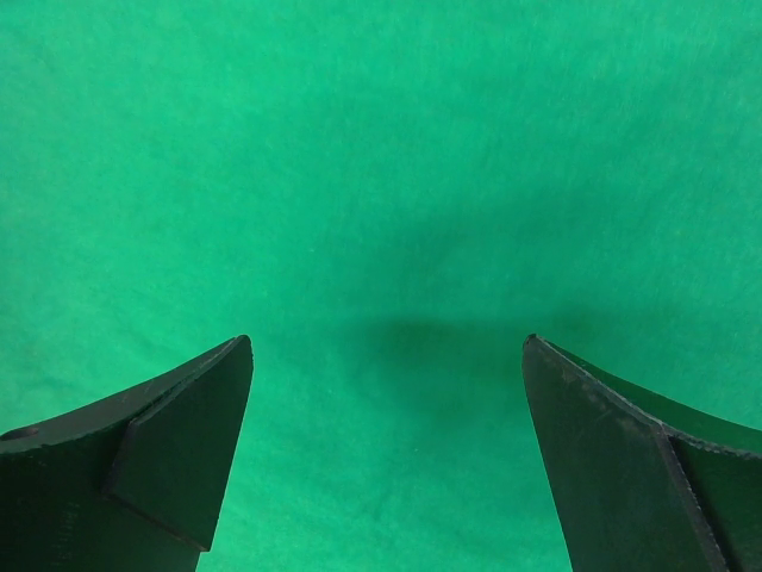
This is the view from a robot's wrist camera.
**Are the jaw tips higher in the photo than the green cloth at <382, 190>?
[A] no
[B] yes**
[A] no

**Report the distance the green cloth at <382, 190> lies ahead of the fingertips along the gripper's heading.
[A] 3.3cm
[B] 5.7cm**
[B] 5.7cm

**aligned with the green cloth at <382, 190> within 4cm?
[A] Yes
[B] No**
[A] Yes

